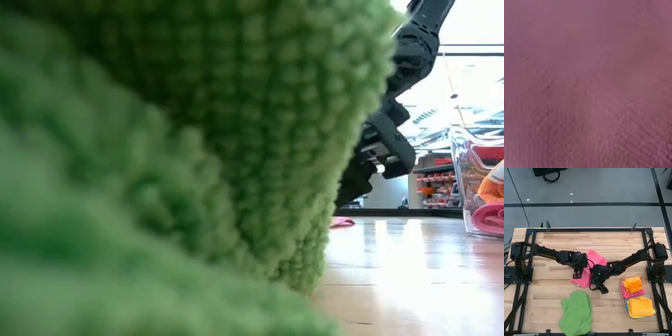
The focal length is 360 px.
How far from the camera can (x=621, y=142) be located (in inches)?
3.96

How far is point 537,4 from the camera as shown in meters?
0.115

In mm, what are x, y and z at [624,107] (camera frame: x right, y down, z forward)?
(10, 6, 101)

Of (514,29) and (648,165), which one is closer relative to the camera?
(648,165)

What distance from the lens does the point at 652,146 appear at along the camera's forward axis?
0.096 metres

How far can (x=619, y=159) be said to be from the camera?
0.329ft

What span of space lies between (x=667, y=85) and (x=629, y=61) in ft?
0.044

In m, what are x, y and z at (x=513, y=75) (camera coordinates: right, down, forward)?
(-0.021, -0.002, 0.117)

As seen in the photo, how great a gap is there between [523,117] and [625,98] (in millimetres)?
31

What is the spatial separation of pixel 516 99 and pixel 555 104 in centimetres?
1.2

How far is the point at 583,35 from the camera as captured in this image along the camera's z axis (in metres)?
0.109

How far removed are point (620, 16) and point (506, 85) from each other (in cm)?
4.0

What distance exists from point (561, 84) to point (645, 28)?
3.0 centimetres

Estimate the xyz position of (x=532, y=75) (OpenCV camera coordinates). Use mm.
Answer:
(-15, -2, 115)

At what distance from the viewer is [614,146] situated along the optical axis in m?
0.101

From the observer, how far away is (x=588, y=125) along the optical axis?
4.18 inches

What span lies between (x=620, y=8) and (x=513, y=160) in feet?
0.176

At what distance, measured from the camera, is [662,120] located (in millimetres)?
95

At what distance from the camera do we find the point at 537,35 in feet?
0.377
